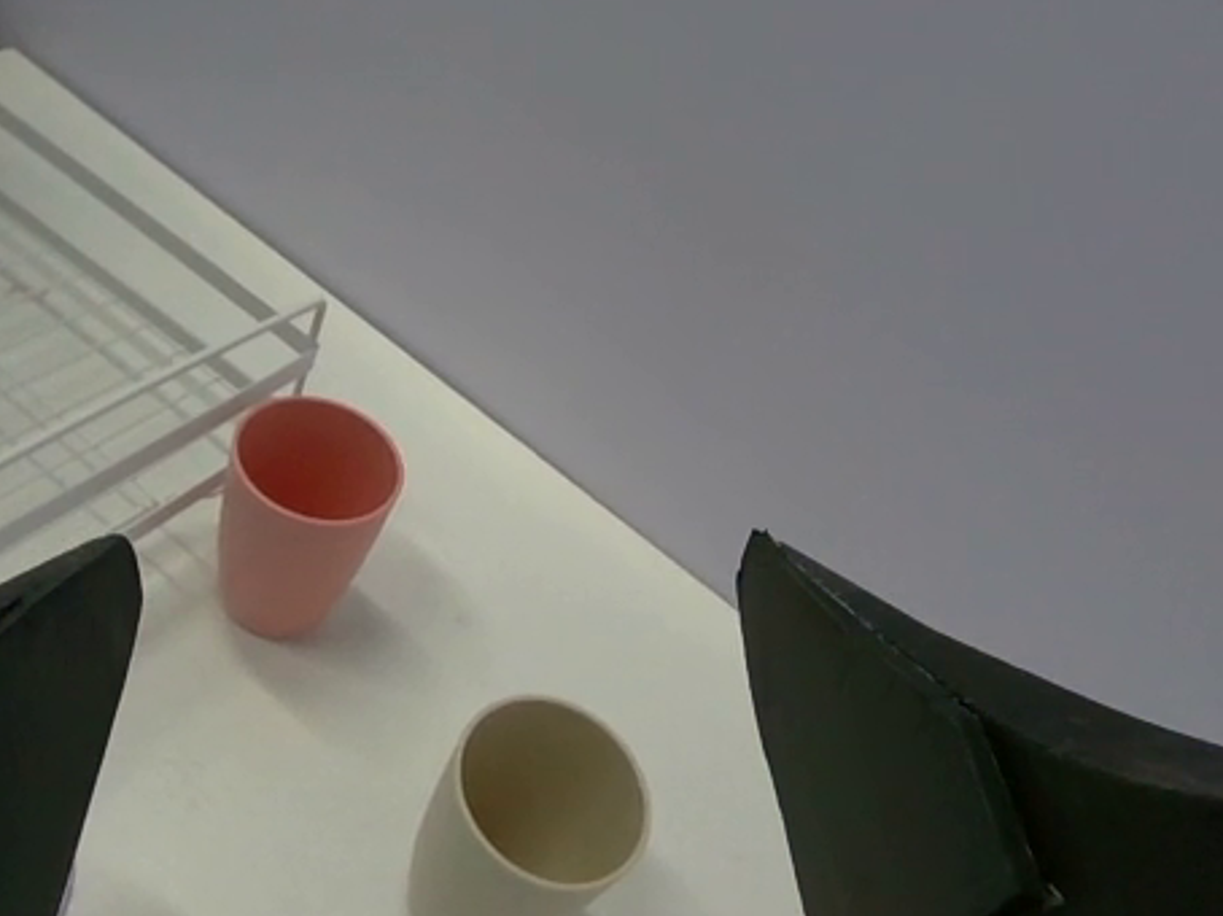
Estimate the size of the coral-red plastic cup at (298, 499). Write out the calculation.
True span ≈ 11.8 cm
Edge pixels: (237, 621), (346, 404)
Span in the image = √((346 - 237)² + (621 - 404)²) = 243 px
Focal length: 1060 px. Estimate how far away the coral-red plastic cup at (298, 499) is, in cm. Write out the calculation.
Distance = focal length · true span / span in the image = 1060 · 11.8 / 243 = 51.5 cm
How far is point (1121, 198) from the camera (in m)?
0.433
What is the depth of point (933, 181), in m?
0.474
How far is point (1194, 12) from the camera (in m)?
0.395
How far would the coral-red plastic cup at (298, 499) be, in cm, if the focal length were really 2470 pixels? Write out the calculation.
Distance = focal length · true span / span in the image = 2470 · 11.8 / 243 = 119.9 cm
